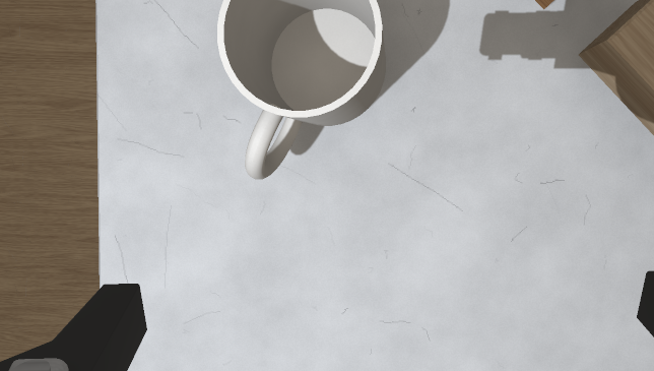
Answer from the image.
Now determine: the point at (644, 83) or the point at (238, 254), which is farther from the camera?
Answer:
The point at (238, 254).
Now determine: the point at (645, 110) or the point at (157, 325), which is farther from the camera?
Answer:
The point at (157, 325).
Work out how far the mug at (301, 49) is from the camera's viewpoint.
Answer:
35.8 cm.
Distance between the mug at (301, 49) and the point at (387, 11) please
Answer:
5.7 cm.
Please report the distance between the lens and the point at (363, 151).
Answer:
36.2 cm.
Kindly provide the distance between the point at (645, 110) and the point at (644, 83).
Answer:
3.0 cm.
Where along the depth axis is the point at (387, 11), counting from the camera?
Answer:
35.4 cm.
